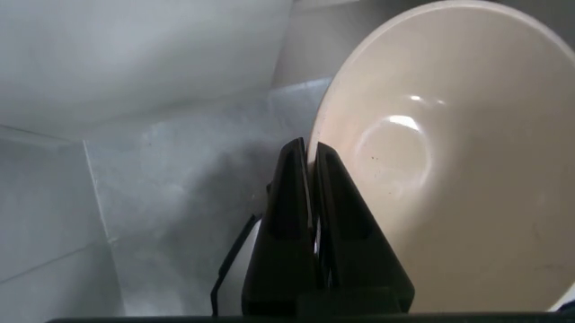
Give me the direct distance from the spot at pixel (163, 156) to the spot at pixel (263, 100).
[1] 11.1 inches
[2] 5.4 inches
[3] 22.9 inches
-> 1
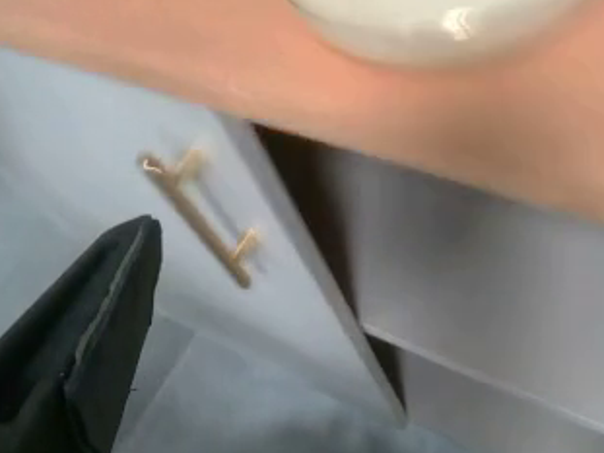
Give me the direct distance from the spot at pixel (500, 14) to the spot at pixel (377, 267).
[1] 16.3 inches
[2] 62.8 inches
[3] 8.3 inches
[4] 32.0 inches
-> 1
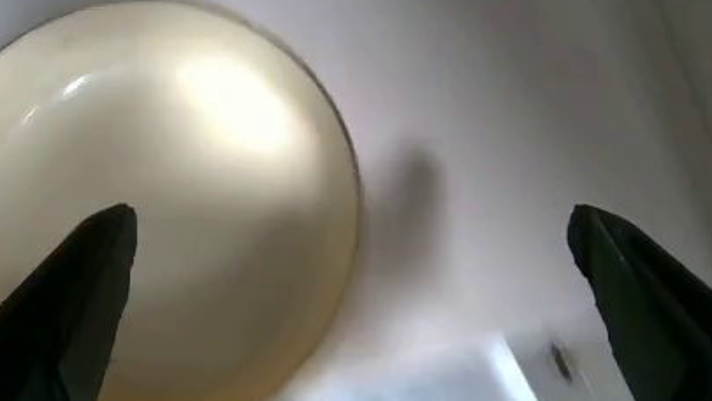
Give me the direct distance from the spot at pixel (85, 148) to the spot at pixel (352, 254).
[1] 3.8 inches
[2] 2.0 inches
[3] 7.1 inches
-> 1
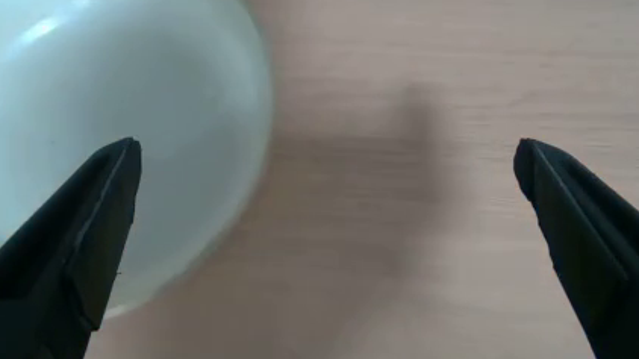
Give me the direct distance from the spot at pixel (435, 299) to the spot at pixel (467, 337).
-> 0.6 inches
